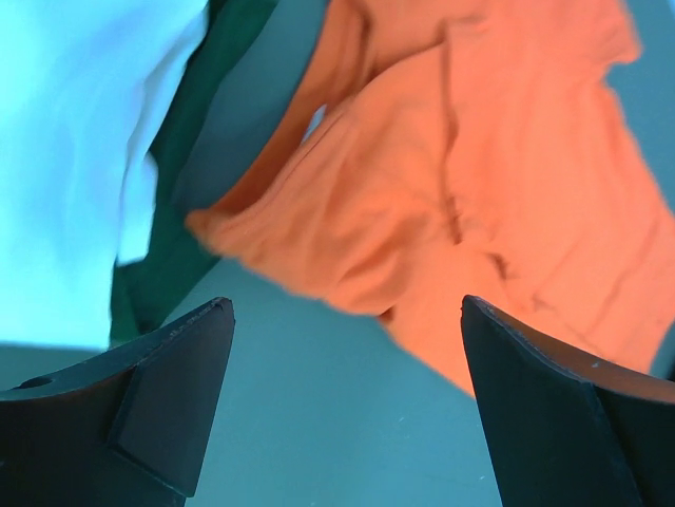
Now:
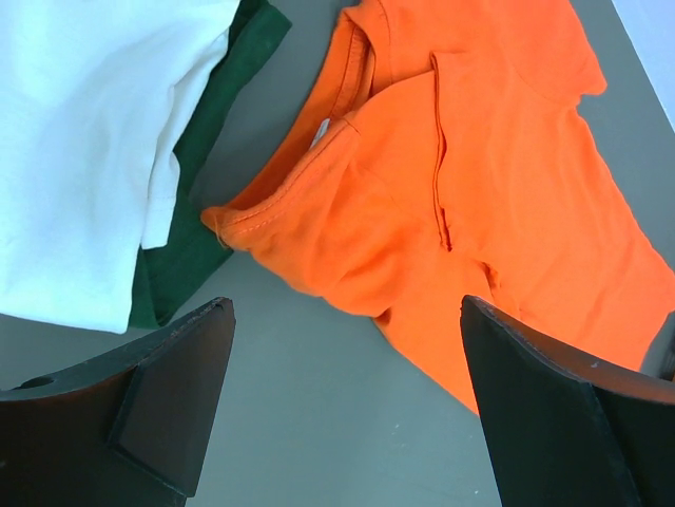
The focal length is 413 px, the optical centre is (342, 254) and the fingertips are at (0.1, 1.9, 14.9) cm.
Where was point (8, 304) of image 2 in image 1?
out of view
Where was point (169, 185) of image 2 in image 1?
[144, 194]
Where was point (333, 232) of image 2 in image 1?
[331, 231]
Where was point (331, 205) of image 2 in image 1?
[328, 202]
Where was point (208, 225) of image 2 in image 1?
[193, 230]
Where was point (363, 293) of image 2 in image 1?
[364, 292]
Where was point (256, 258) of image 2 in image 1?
[246, 264]
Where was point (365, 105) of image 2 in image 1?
[365, 87]
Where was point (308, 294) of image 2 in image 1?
[304, 296]
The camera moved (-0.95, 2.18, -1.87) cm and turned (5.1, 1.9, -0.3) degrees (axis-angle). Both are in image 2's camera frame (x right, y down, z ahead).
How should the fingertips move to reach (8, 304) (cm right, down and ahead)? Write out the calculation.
In image 1: out of view, so can't triangulate
Depth ≈ 17.7 cm
Right of the camera ≈ -14.5 cm
Down from the camera ≈ 2.2 cm
Offset = (right, down, depth) - fingertips = (-14.5, 2.2, 17.7) - (0.1, 1.9, 14.9) = (-14.6, 0.3, 2.8) cm
Is that point where the fingertips would close? no
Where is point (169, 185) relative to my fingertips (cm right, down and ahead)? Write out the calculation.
In image 1: (144, 194)
Lens distortion: small
Corrected for the turn = (144, 194) rotated by (-5.1, -1.9, 0.3) degrees = (129, 229)
Shift in y = 229 - 185 = 44 px
Pixels from centre = 229 - 254 = -25 px
Depth = (focal length * move down - pixels from centre * move ahead) / shift = (413 * 2.18 - (-25) * (-1.87)) / 44 = (900.34 - 46.75) / 44 = 853.59 / 44 = 19.4 cm
Right of the camera = (x - centre x) * depth / focal length = (169 - 342) * 19.4 / 413 = -8.1 cm
Down from the camera = (y - centre y) * depth / focal length = (185 - 254) * 19.4 / 413 = -3.2 cm
Offset = (right, down, depth) - fingertips = (-8.1, -3.2, 19.4) - (0.1, 1.9, 14.9) = (-8.2, -5.1, 4.5) cm
Is that point where the fingertips would close? no
